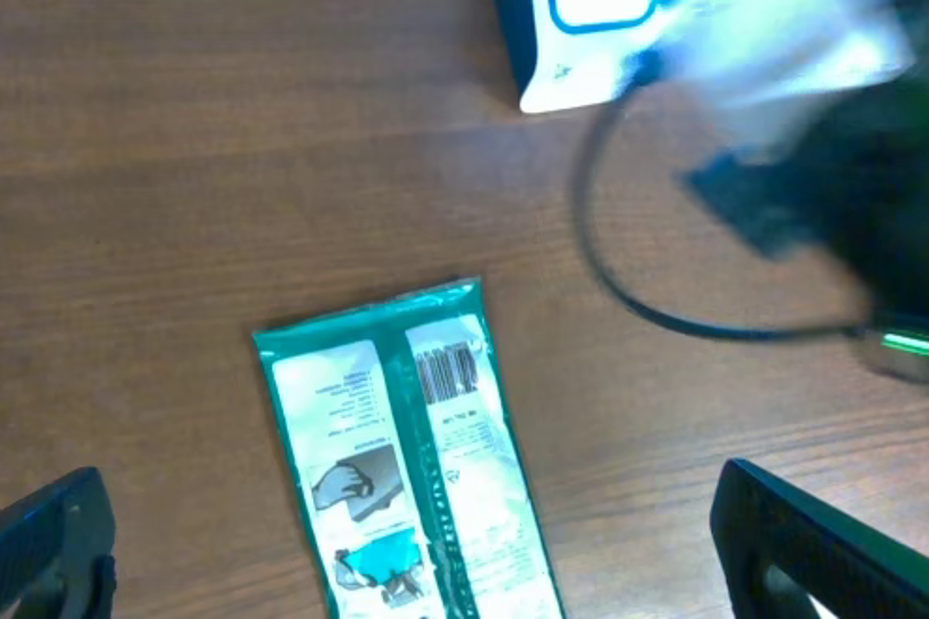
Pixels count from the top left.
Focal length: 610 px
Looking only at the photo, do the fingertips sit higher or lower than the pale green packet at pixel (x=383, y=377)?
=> Lower
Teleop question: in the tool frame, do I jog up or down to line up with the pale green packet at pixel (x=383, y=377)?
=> Down
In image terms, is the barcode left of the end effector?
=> No
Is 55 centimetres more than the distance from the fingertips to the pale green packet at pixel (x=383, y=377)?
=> Yes
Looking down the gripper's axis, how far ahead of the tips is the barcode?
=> 24.1 centimetres
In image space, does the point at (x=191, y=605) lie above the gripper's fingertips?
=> No
